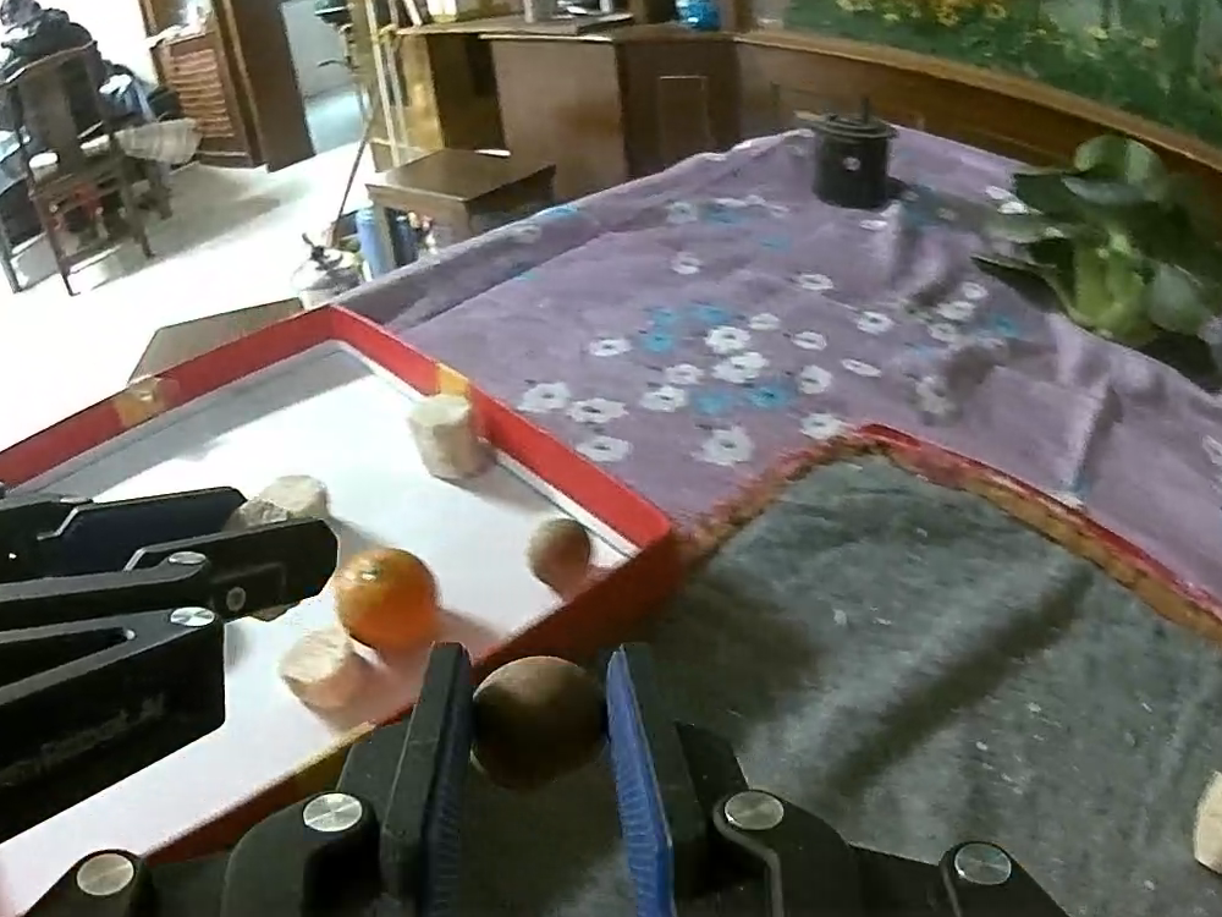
Do you think the orange at <385, 593> is narrow enough for the gripper fingers if they open to 0.62 inches?
no
in terms of distance from the camera, is the orange at <385, 593> farther or closer than the brown round fruit at <541, 709>?
farther
Does the orange at <385, 593> have to shift right or left so it's in the horizontal middle of the photo?
right
